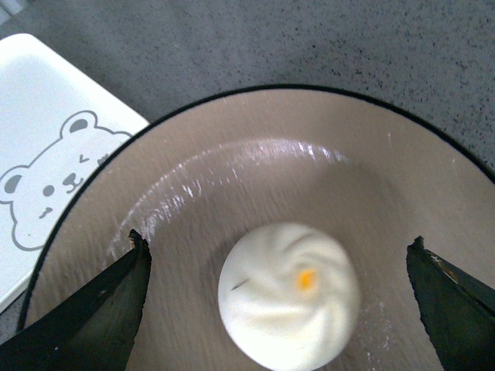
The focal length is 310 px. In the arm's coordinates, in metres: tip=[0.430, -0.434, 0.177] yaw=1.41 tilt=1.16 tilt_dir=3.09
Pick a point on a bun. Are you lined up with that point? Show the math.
Bun: at (288, 294)
Spot straight below the gripper: (281, 274)
Offset right in the image ≈ 0.002 m
Offset up in the image ≈ -0.007 m
Image right, in the arm's axes = (cos(yaw), sin(yaw)) = (cos(1.41), sin(1.41)) = (0.160, 0.987)
Image up, in the arm's axes = (-sin(yaw), cos(yaw)) = (-0.987, 0.160)
Move = offset right * image right + offset up * image up = 0.002 * (0.160, 0.987) + (-0.007) * (-0.987, 0.160) = (0.007, 0.001) m
New position = tip + move = (0.430, -0.434) + (0.007, 0.001) = (0.437, -0.433) m
Distance to move = sqrt(0.007^2 + 0.001^2) = 0.007 m
Lined up (within 0.02 m)? 0.007 < 0.02, so yes
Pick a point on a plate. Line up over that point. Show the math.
Plate: at (231, 178)
Spot straight below the gripper: (281, 274)
Offset right in the image ≈ -0.027 m
Offset up in the image ≈ 0.066 m
Image right, in the arm's axes = (cos(yaw), sin(yaw)) = (cos(1.41), sin(1.41)) = (0.160, 0.987)
Image up, in the arm's axes = (-sin(yaw), cos(yaw)) = (-0.987, 0.160)
Move = offset right * image right + offset up * image up = -0.027 * (0.160, 0.987) + 0.066 * (-0.987, 0.160) = (-0.069, -0.016) m
New position = tip + move = (0.430, -0.434) + (-0.069, -0.016) = (0.361, -0.450) m
Distance to move = sqrt((-0.069)^2 + (-0.016)^2) = 0.071 m
Lined up already (within 0.02 m)? 0.071 >= 0.02, so no
